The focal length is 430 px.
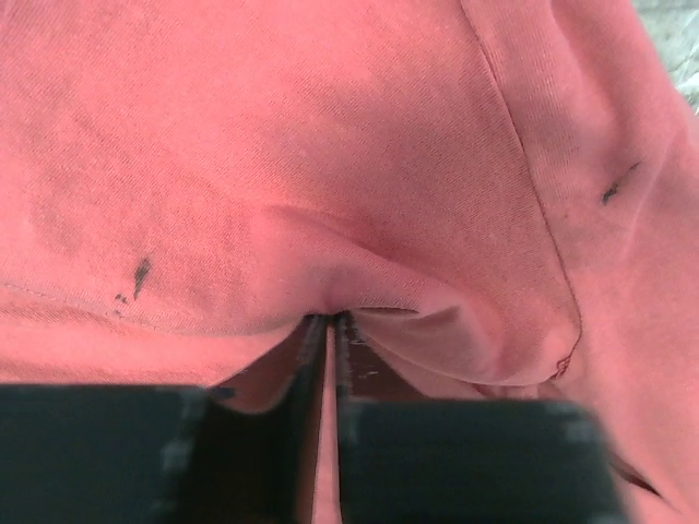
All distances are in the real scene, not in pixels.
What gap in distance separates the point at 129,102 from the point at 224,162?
0.032 meters

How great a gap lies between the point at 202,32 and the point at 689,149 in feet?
0.467

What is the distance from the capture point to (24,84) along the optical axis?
0.119m

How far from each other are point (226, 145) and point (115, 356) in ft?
0.307

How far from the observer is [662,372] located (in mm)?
153

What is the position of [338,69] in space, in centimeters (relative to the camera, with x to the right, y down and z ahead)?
(-0.3, -5.7, 12.4)

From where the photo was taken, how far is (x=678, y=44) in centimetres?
13.7

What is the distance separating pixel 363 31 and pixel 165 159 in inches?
2.79

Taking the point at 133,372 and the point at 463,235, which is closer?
the point at 463,235

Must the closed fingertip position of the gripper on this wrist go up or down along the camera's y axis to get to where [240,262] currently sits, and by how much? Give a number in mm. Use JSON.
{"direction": "up", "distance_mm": 18}

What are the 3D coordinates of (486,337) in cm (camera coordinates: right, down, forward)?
(4.7, 2.5, 14.6)

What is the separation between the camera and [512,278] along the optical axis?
141 millimetres

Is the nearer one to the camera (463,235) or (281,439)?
(281,439)

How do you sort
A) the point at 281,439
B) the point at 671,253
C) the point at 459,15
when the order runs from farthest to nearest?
1. the point at 671,253
2. the point at 459,15
3. the point at 281,439

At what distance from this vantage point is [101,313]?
0.492 ft

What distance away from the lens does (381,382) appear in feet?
0.267

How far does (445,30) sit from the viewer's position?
0.117 meters

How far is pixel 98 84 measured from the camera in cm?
12.3

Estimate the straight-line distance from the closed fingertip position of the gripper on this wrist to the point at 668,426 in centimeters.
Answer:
13.9

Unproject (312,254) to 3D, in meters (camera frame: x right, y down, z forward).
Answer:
(-0.011, -0.003, 0.135)

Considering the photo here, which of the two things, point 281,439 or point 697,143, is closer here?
point 281,439

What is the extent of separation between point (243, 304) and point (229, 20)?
3.35 inches

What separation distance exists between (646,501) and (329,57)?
0.739 ft

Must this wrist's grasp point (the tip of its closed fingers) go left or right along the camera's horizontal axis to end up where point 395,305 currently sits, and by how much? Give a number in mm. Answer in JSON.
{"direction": "right", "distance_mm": 21}

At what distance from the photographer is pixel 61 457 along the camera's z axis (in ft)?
0.099

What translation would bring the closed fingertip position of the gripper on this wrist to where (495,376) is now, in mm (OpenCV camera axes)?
(58, 21, 1)

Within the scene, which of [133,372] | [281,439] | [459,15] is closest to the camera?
[281,439]
